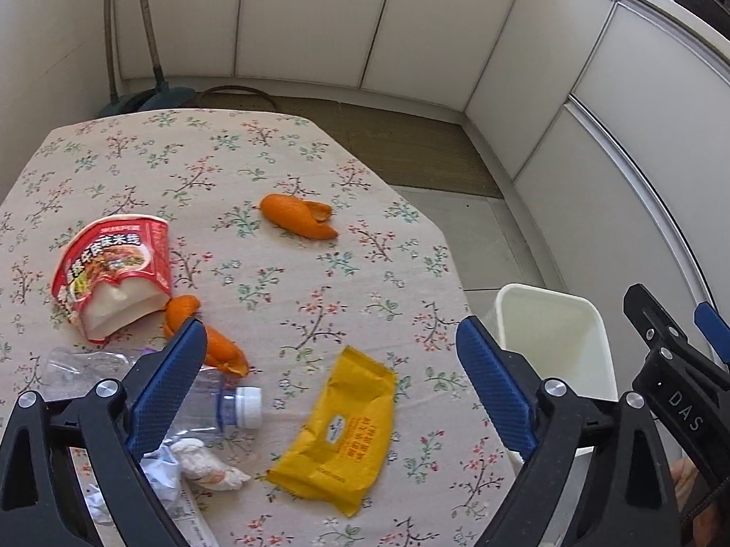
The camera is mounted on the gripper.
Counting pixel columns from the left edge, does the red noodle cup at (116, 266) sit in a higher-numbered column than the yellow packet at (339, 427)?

no

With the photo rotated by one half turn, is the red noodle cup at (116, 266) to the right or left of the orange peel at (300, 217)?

right

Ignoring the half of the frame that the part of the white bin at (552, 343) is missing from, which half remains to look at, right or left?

right

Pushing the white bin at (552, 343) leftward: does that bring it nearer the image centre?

yes

